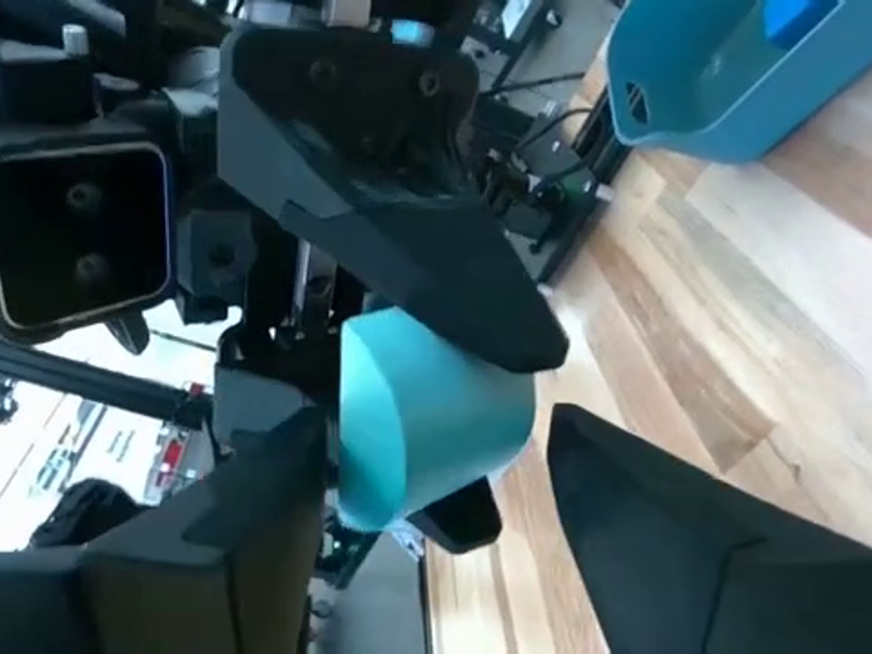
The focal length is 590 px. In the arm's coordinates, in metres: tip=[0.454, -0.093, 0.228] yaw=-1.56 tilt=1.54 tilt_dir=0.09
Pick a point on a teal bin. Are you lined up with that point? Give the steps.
Teal bin: pixel (727, 66)
Where the gripper would land if it went straight down: right of the image
Offset right in the image: about 0.143 m (measured in the arm's xy plane; from this camera angle, the point appears left of the landing spot)
Offset up in the image: about 0.356 m
Image right, in the arm's axes = (cos(yaw), sin(yaw)) = (cos(-1.56), sin(-1.56)) = (0.011, -1.000)
Image up, in the arm's axes = (-sin(yaw), cos(yaw)) = (1.000, 0.011)
Move = offset right * image right + offset up * image up = 0.143 * (0.011, -1.000) + 0.356 * (1.000, 0.011) = (0.358, -0.139) m
New position = tip + move = (0.454, -0.093) + (0.358, -0.139) = (0.812, -0.232) m
Distance to move = sqrt(0.358^2 + (-0.139)^2) = 0.384 m
Lined up (within 0.02 m)? 0.384 >= 0.02, so no
